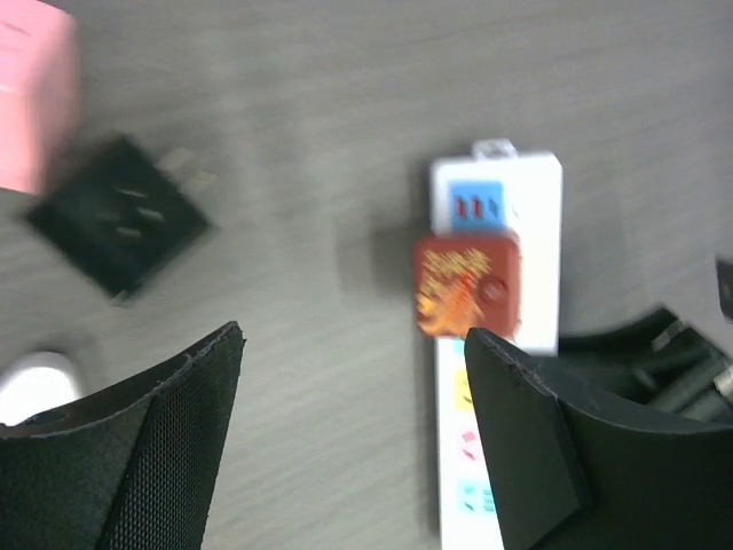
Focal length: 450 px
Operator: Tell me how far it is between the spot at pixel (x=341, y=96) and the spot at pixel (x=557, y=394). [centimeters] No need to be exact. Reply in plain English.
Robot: A straight line from the spot at pixel (x=341, y=96) to the spot at pixel (x=557, y=394) would be 25 cm long.
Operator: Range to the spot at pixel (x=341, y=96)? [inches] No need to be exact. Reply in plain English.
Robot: The spot at pixel (x=341, y=96) is at a depth of 11 in.
